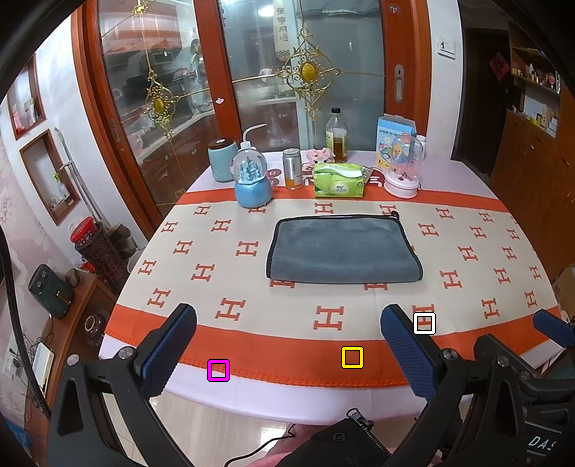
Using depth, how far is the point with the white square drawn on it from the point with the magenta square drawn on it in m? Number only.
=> 0.355
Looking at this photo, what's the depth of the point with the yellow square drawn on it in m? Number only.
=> 0.299
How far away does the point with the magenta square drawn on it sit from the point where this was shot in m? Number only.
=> 0.301
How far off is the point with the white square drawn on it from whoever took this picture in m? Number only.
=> 0.314
